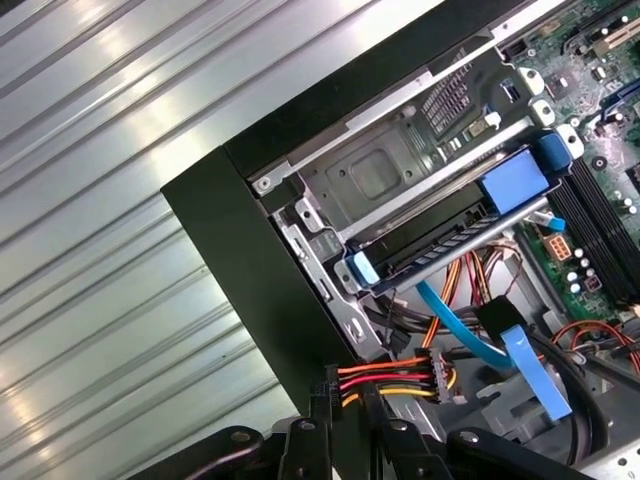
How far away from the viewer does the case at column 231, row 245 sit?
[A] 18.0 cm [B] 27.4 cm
[A]
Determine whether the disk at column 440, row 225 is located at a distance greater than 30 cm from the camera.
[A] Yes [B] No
[B]
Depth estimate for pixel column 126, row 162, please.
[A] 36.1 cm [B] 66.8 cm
[A]
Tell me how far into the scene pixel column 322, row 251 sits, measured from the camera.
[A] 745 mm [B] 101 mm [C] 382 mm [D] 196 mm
[D]
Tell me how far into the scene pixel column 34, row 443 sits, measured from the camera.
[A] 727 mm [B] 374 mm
[B]
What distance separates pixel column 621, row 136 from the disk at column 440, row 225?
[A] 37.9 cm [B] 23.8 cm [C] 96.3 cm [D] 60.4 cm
[B]
